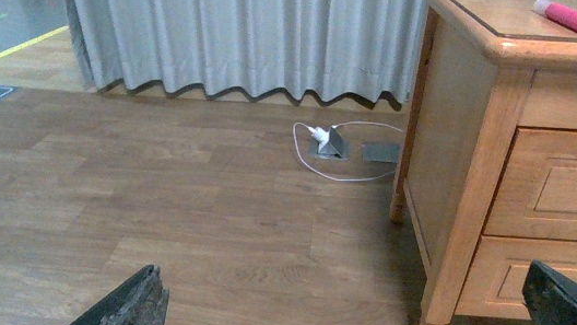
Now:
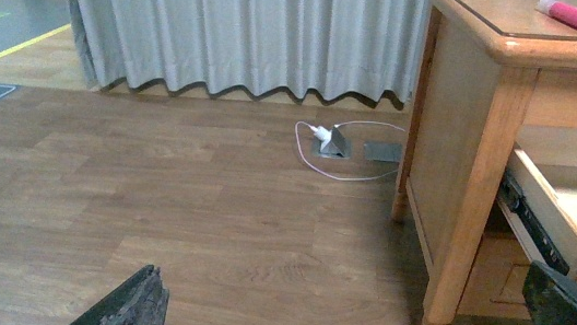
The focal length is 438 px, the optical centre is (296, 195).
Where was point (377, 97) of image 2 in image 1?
[375, 98]
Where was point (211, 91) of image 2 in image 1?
[208, 92]
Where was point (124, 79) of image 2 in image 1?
[121, 80]
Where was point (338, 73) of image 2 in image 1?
[335, 75]
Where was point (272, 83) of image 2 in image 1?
[270, 85]
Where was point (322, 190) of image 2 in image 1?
[320, 191]
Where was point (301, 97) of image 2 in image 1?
[298, 99]
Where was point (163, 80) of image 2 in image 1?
[160, 81]
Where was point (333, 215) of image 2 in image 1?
[331, 215]
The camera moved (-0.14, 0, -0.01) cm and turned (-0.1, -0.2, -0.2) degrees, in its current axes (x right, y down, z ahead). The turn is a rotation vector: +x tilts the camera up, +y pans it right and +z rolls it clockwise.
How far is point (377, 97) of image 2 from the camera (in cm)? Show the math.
Match in image 1: (375, 98)
Lens distortion: small
Corrected for the turn = (375, 98) rotated by (0.1, 0.2, 0.2) degrees = (377, 97)
Disparity in x = 377 - 377 = 0 px, too small to triangulate
Depth ≈ 156.9 cm
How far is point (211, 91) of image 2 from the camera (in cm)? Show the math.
Match in image 1: (208, 92)
Lens distortion: small
Corrected for the turn = (208, 92) rotated by (0.1, 0.2, 0.2) degrees = (210, 91)
Disparity in x = 210 - 211 = -1 px, too small to triangulate
Depth ≈ 159.3 cm
